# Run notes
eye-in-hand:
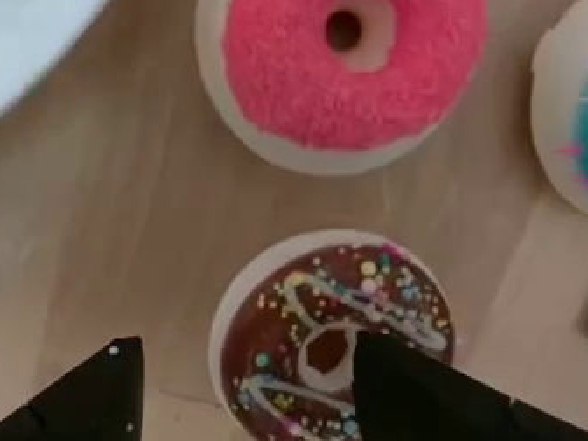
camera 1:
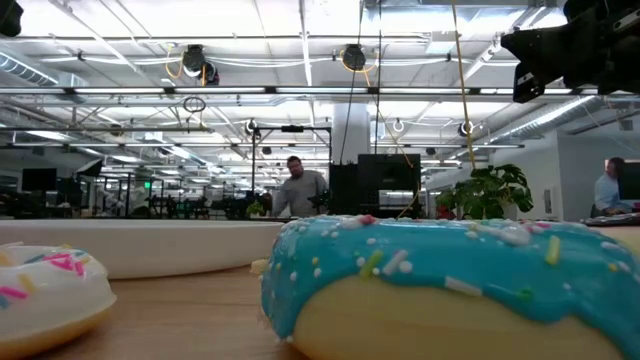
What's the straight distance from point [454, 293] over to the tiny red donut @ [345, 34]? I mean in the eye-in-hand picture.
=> 7.2 centimetres
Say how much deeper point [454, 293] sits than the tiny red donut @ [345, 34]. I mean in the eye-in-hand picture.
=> 4.3 centimetres
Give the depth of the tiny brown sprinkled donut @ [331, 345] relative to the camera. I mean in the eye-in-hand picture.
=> 10.9 centimetres
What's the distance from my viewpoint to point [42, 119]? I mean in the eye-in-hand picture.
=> 11.4 centimetres
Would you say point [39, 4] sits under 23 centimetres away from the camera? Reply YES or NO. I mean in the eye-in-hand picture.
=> YES
